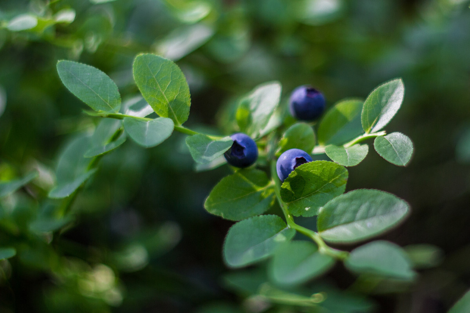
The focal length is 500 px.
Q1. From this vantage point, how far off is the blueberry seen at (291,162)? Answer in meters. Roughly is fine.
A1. The camera is 0.10 meters from the blueberry seen at (291,162).

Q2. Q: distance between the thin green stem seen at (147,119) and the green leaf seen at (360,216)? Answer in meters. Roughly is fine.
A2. 0.05 meters

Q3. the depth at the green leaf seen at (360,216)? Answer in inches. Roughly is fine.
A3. That's 4 inches.

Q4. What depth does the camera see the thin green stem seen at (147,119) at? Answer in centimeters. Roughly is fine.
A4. Looks like 10 centimeters.

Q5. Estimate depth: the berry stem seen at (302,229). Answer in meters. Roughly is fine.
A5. The berry stem seen at (302,229) sits about 0.10 meters away.

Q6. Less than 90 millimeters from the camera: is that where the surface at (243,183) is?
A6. No

